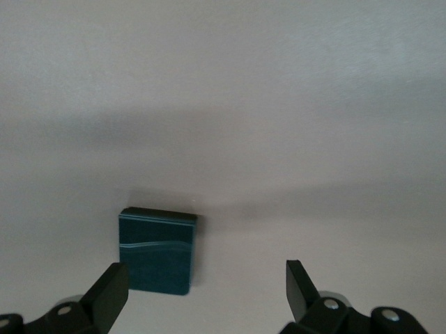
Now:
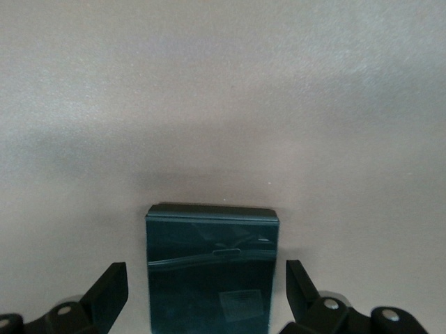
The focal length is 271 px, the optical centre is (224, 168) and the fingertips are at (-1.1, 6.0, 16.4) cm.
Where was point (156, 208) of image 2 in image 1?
[125, 211]
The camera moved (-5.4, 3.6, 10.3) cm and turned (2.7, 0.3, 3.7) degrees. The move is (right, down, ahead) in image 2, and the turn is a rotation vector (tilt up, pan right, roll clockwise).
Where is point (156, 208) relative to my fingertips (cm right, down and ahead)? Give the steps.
Same point in image 1: (125, 211)
Lens distortion: small
Without the rotation = (125, 211) rotated by (-2.7, -0.3, -3.7) degrees = (126, 231)
Shift in x = 126 − 156 = -30 px
Pixels from centre = 126 − 224 = -98 px
Depth = (focal length × move right − pixels from centre × move ahead) ÷ shift = (271 × (-5.4) − (-98) × 10.3) ÷ (-30) = (-1463.4 − (-1009.4)) ÷ (-30) = -454 ÷ (-30) = 15.1 cm
Right of the camera = (x − centre x) × depth ÷ focal length = (156 − 224) × 15.1 ÷ 271 = -3.8 cm
Down from the camera = (y − centre y) × depth ÷ focal length = (208 − 168) × 15.1 ÷ 271 = 2.2 cm
Offset = (right, down, depth) − fingertips = (-3.8, 2.2, 15.1) − (-1.1, 6.0, 16.4) = (-2.7, -3.8, -1.3) cm
Would closing now pinch that exact spot? no
